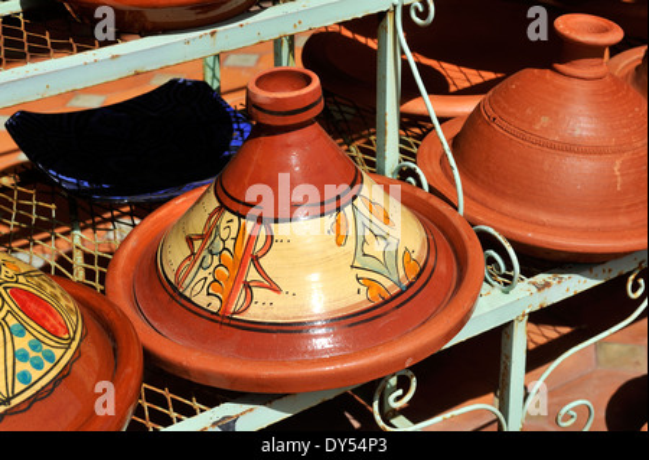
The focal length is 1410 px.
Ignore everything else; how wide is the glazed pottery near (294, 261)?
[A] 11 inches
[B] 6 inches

[A]

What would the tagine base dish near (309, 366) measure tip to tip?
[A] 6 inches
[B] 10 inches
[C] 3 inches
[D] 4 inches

[B]

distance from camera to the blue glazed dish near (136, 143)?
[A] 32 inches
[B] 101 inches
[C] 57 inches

[C]

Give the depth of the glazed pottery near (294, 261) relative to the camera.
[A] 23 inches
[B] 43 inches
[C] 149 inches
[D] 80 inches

[B]

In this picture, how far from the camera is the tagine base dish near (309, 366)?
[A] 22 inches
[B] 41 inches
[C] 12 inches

[B]

